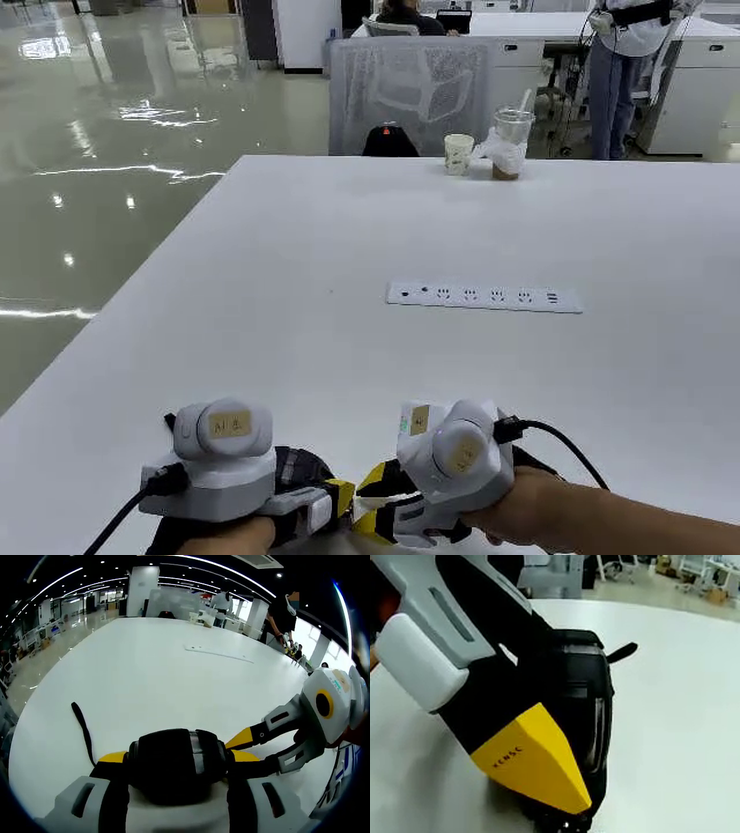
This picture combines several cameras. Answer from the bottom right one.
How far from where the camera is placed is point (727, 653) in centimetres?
34.1

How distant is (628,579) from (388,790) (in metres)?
4.580

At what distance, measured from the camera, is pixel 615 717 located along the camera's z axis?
0.706 ft

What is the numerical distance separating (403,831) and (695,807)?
0.187m

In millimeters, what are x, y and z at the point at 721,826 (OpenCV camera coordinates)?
(107, 84, 131)

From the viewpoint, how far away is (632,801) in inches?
5.98

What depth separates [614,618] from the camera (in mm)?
415

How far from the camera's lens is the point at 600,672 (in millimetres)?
114

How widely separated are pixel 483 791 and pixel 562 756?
0.286 feet

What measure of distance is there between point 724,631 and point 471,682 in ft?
1.671

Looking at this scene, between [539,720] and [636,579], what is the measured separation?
4675mm

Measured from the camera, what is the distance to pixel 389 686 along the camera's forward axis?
25.1 cm

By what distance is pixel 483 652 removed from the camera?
0.310 feet

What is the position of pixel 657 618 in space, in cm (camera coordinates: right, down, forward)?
(18.0, -13.6, 43.3)

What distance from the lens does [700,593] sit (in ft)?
12.359

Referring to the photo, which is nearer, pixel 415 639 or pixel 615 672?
pixel 415 639

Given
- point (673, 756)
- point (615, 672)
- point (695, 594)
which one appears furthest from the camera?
point (695, 594)

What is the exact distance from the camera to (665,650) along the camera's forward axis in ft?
1.076

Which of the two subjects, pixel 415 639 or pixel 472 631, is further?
pixel 472 631

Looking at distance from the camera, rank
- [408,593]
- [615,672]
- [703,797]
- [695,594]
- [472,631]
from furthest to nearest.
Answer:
1. [695,594]
2. [615,672]
3. [703,797]
4. [472,631]
5. [408,593]

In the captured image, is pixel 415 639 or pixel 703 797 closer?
pixel 415 639

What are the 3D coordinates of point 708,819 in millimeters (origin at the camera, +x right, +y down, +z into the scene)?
(98, 80, 136)

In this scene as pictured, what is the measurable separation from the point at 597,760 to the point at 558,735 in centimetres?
3.2
